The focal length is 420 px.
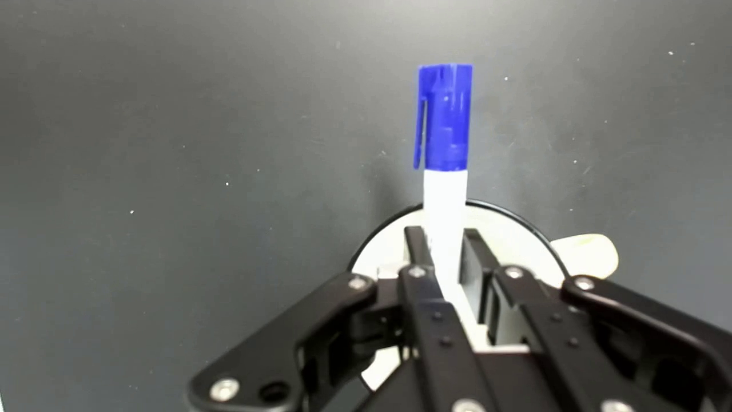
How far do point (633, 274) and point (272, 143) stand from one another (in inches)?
9.13

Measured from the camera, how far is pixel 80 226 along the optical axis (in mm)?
287

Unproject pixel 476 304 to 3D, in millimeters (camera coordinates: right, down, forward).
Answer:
(38, 34, 147)

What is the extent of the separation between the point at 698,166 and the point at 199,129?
30.7 cm

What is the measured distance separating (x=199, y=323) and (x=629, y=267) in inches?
10.43

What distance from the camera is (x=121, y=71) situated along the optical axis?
290 mm

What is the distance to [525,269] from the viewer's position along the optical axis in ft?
0.425

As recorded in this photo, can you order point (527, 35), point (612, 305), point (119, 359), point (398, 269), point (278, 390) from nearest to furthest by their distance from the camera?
point (278, 390) → point (612, 305) → point (398, 269) → point (527, 35) → point (119, 359)

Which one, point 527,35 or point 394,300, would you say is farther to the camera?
point 527,35

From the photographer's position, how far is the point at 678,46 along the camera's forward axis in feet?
0.812

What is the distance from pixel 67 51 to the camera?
0.296 metres

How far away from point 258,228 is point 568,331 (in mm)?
213

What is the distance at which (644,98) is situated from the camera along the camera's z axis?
0.812 feet

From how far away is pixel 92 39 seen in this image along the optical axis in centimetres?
29.4

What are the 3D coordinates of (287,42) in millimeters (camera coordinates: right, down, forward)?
(-54, -109, 277)

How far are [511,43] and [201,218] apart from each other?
22.7cm

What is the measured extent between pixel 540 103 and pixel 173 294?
0.263 metres

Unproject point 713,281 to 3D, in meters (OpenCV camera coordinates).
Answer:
(0.195, 0.042, 0.237)

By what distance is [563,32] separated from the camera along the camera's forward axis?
25.6cm

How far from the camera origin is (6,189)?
295 millimetres

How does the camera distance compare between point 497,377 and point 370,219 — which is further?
point 370,219

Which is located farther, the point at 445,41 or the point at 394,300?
the point at 445,41

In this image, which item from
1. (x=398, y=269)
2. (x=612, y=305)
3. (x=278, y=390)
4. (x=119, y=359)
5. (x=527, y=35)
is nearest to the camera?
(x=278, y=390)
